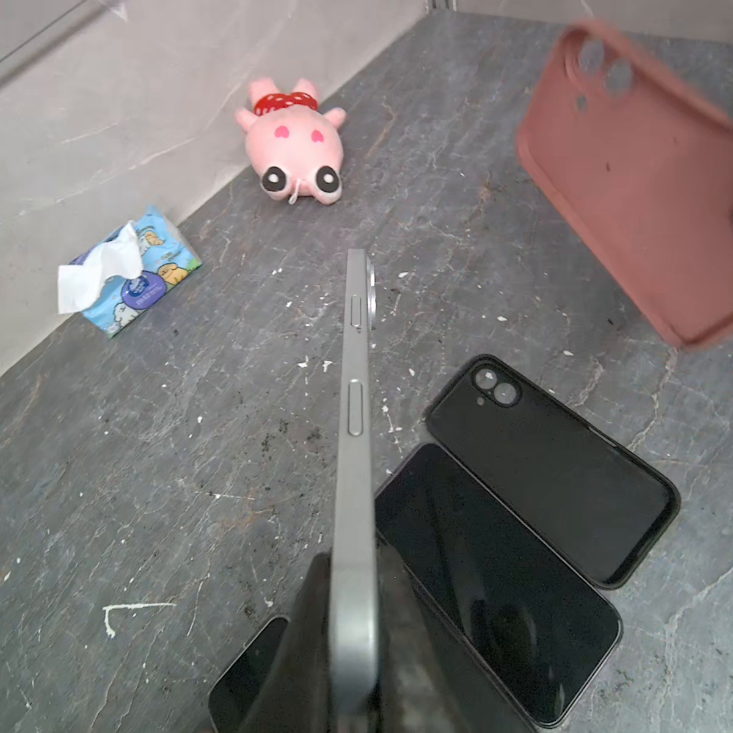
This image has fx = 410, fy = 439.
If the tissue pack had been mistakenly moved to exactly where the dark phone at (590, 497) is, which way would it need to go back in the image, left or right? Left.
If the image were rotated by 180 degrees, would the tissue pack lie to the left or right of the dark phone? Right.
If you scatter-plot the objects' pixel coordinates on matplotlib's default y-up axes without inverting them, which of the tissue pack or the dark phone is plotted lower? The tissue pack.
Which way should the camera turn, right or left, for the pink case at (644, 164) to still be visible after whatever is at the centre of the current view has left the frame? Right.
In a y-up frame laid over the photo, is the y component of the offset vector from the tissue pack toward the dark phone positive or negative? Negative.
Dragging both straight at the camera, does the dark phone reach it after the tissue pack? No.
